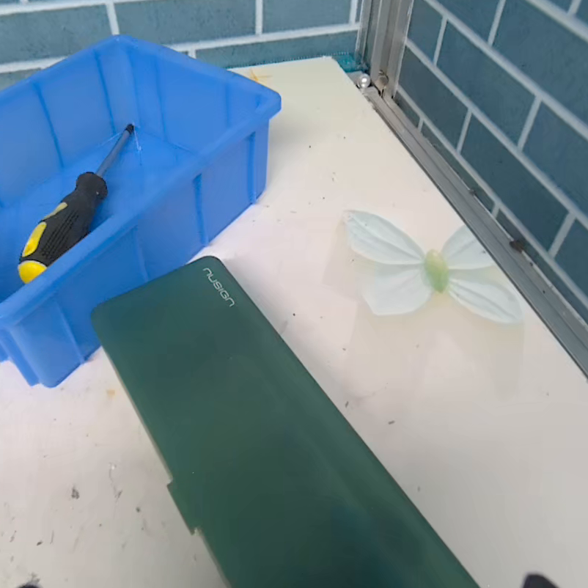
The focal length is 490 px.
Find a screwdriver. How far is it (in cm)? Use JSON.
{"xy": [64, 227], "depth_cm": 27.2}
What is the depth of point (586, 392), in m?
0.25
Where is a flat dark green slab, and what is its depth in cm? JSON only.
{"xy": [280, 471], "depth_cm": 19.7}
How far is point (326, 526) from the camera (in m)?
0.18
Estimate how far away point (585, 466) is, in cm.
22.2
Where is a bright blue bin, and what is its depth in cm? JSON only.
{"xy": [45, 325], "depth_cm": 21.7}
